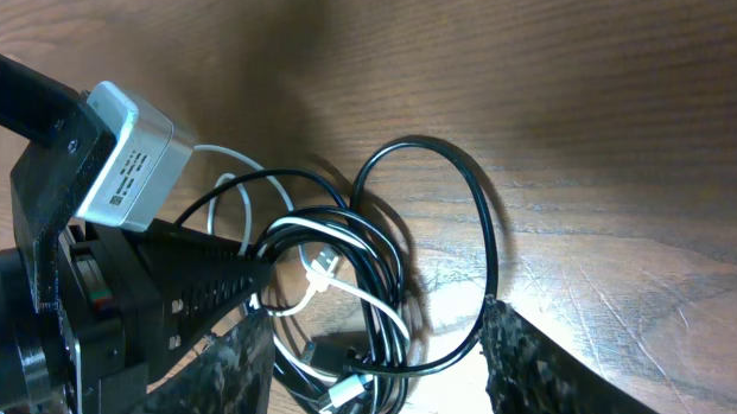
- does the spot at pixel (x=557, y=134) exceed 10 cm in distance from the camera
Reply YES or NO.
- YES
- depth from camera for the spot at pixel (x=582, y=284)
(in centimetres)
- ~15.8 cm
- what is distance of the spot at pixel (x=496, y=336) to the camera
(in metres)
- ~0.083 m
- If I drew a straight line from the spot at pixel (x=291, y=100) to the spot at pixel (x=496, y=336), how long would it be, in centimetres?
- ~18.4 cm
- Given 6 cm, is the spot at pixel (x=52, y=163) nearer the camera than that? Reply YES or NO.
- NO
